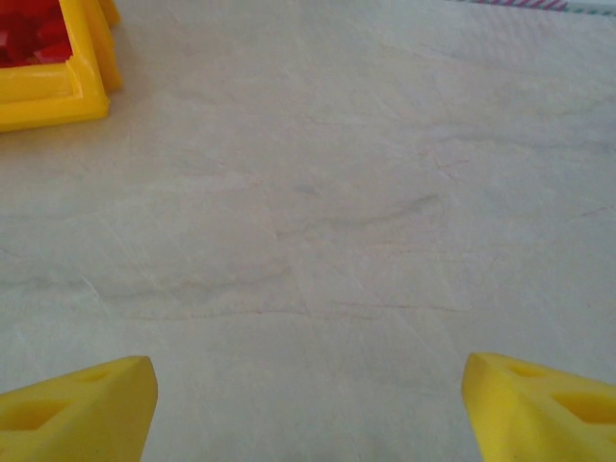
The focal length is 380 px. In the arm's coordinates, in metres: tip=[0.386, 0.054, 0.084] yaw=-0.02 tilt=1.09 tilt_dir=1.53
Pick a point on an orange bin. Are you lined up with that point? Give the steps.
Orange bin: pixel (49, 106)
Going straight down, the gripper lands at: (302, 424)
Gap right in the image: about -0.143 m
Gap up in the image: about 0.156 m
Image right, in the arm's axes = (cos(yaw), sin(yaw)) = (cos(-0.02), sin(-0.02)) = (1.000, -0.020)
Image up, in the arm's axes = (-sin(yaw), cos(yaw)) = (0.020, 1.000)
Move = gap right * image right + gap up * image up = -0.143 * (1.000, -0.020) + 0.156 * (0.020, 1.000) = (-0.140, 0.159) m
Target = tip + move = (0.386, 0.054) + (-0.140, 0.159) = (0.246, 0.213) m
Distance to move = sqrt((-0.140)^2 + 0.159^2) = 0.212 m
Lined up (within 0.02 m)? 0.212 >= 0.02, so no
